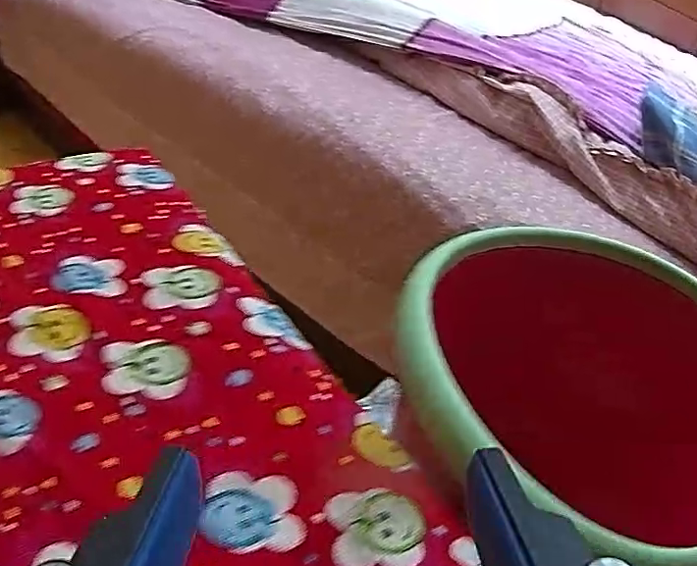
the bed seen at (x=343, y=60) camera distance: 95.1 cm
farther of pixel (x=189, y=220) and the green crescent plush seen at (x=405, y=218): No green crescent plush in this image
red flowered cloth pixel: (x=113, y=402)
